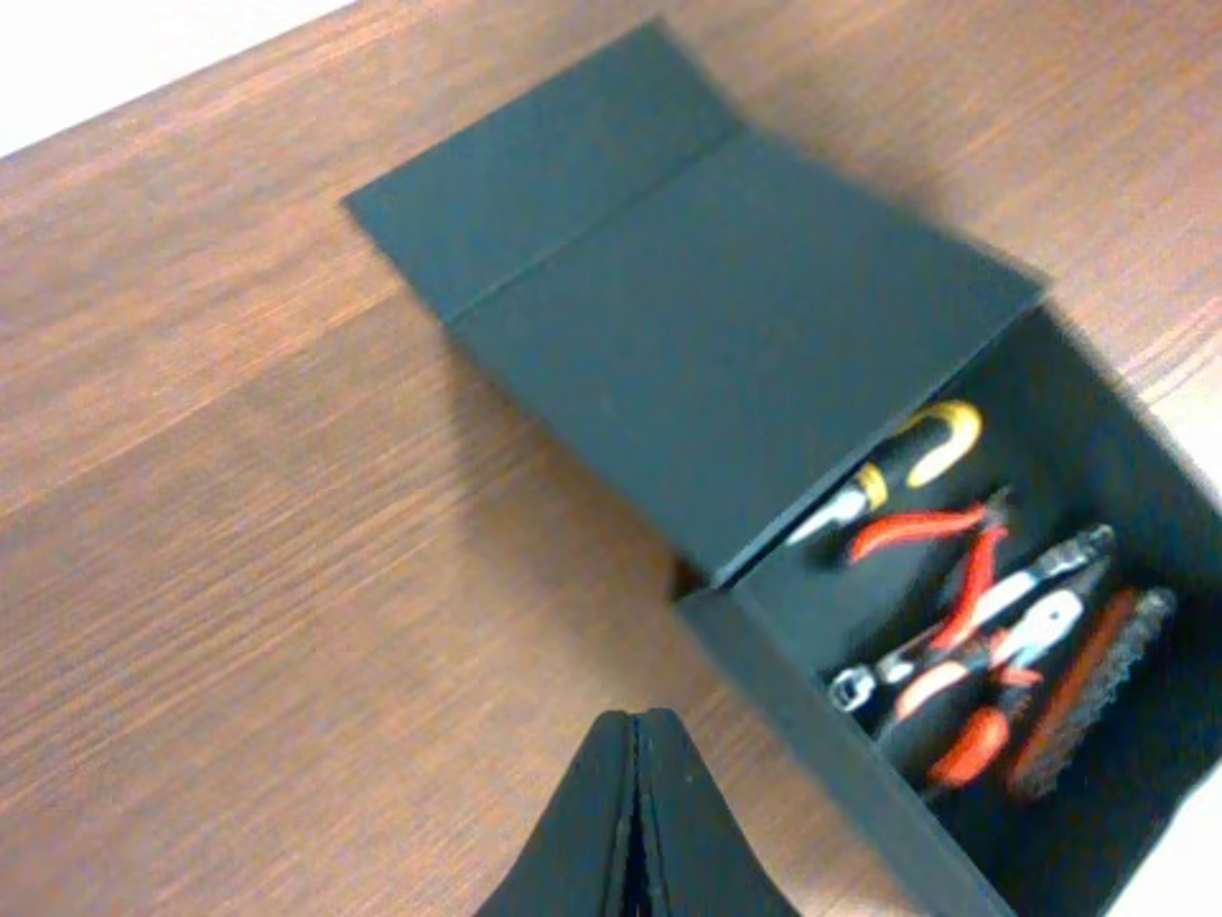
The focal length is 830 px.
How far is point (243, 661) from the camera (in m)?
0.336
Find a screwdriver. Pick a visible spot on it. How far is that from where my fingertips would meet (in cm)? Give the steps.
Where the fingertips would meet: at (633, 752), depth ≈ 9.5 cm
Screwdriver: at (938, 434), depth ≈ 39.2 cm
Ahead = object depth − fingertip depth = 39.2 − 9.5 = 29.7 cm
Right of the fingertips ≈ 14.1 cm
Down from the fingertips ≈ -4.6 cm
Distance = √(ahead² + right² + down²) = √(29.7² + 14.1² + (-4.6)²) = 33.2 cm
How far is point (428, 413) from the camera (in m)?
0.375
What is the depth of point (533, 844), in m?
0.063
